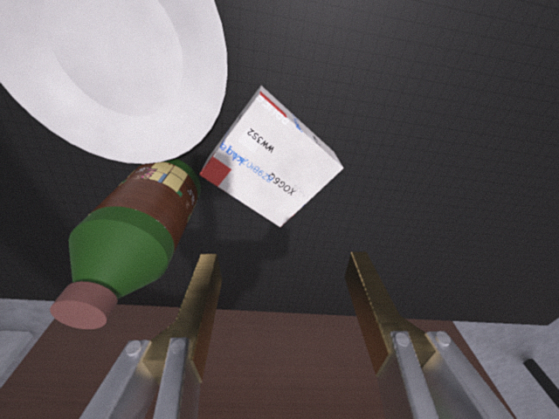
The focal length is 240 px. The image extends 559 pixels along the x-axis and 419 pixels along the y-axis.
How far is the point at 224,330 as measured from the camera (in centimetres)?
60.9

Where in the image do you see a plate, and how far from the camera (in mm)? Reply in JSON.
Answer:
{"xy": [117, 72], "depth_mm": 210}

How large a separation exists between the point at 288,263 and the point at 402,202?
17.6cm

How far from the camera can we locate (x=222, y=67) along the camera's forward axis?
0.195 metres

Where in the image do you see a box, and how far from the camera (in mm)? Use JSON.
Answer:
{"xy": [271, 160], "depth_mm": 220}

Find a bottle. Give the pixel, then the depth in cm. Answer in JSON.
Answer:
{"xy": [127, 241], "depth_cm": 16.6}

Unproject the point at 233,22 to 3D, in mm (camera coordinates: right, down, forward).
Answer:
(-37, -153, 197)

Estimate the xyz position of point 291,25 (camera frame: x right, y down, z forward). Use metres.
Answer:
(0.010, -0.152, 0.200)

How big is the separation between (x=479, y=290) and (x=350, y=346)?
33.8 cm

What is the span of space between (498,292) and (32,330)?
2372mm

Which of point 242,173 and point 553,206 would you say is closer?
point 242,173

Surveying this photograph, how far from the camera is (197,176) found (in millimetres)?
274

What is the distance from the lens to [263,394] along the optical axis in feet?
1.673

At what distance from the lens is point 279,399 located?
0.508 m

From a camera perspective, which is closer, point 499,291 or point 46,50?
point 46,50

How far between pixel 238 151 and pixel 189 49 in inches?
3.58

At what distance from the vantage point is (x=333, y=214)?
31.2cm

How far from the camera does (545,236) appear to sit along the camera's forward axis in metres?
0.351

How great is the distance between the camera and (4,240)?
315 millimetres

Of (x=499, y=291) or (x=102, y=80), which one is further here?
(x=499, y=291)
